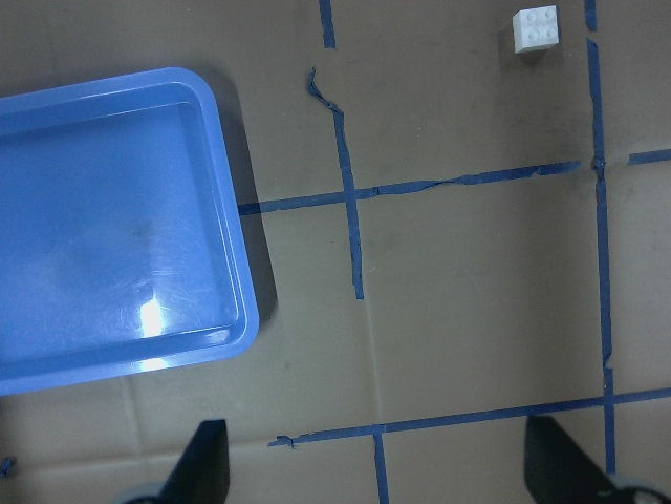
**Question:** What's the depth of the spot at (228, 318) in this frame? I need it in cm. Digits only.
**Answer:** 48.4

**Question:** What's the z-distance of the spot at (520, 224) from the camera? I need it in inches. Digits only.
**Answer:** 18.5

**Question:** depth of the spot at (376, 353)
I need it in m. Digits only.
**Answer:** 0.489

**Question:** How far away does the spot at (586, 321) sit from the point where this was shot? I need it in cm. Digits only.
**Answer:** 48.4

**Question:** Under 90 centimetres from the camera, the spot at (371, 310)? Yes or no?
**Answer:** yes

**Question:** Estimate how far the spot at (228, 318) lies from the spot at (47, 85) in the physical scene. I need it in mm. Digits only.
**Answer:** 275

